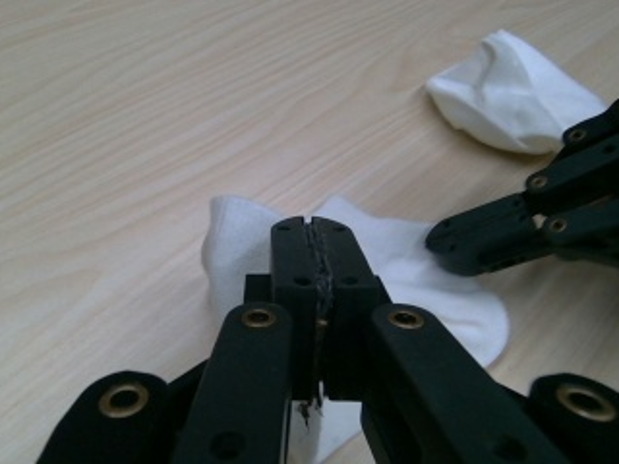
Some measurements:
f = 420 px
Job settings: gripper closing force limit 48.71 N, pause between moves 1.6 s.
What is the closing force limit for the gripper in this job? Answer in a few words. 48.71 N
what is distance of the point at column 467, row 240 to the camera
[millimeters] 175
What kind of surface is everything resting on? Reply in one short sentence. It is a light surface with a wood-grain pattern.
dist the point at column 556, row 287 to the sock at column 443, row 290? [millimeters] 57
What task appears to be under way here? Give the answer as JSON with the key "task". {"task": "handling white fabric items with two grippers"}
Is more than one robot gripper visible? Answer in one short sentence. Yes, a second gripper can be seen at the right.
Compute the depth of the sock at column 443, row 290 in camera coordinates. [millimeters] 186
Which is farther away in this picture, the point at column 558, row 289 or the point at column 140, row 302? point at column 558, row 289
